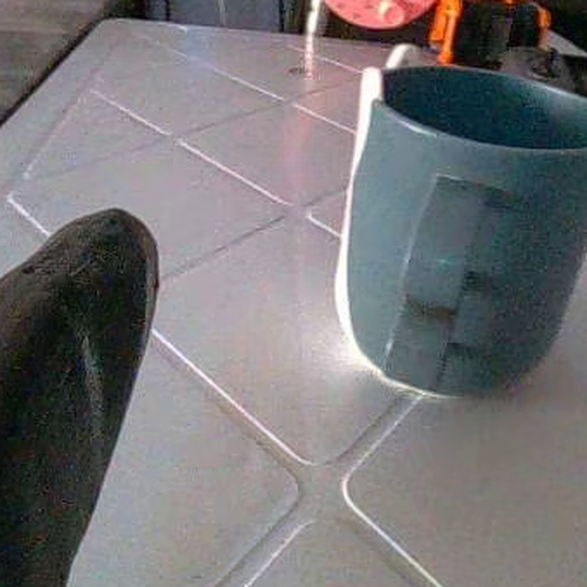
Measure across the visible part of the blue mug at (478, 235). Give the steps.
Physical size ~ 7.4 cm
Edges: (346, 205), (583, 259)
Apparent size = sqrt((583 - 346)**2 + (259 - 205)**2) = 243 px
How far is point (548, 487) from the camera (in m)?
0.208
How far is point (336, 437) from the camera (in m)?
0.216
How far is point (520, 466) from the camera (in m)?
0.214
